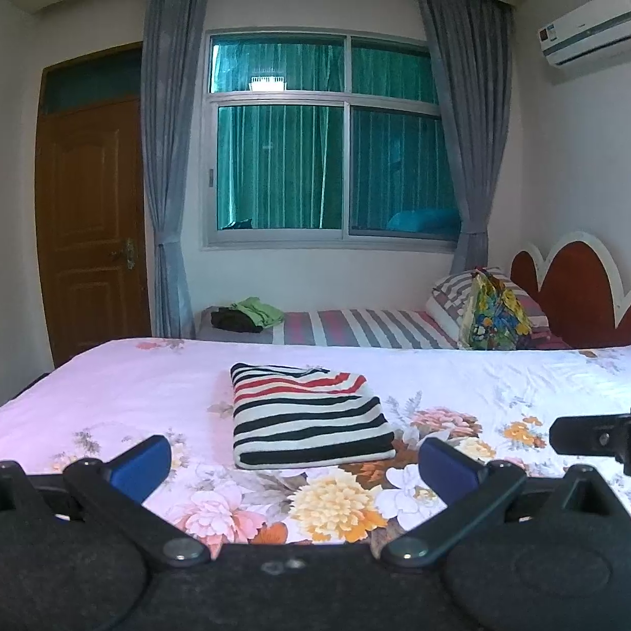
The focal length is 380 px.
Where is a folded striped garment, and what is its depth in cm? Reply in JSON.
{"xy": [306, 418], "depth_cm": 52.8}
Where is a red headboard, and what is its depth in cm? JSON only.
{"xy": [582, 297], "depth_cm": 144.0}
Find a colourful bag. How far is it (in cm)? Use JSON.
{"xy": [493, 312], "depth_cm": 159.5}
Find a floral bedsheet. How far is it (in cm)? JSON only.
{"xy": [101, 388], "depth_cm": 61.6}
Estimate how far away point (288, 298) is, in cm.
216.6
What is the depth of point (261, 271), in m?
2.119
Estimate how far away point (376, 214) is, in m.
2.104
